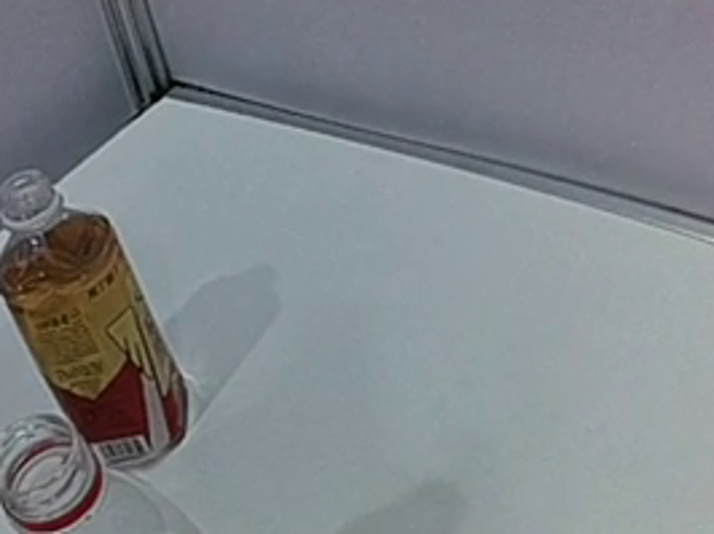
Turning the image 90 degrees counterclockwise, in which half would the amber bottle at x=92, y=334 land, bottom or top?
bottom

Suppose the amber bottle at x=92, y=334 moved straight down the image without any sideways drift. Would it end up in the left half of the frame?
yes

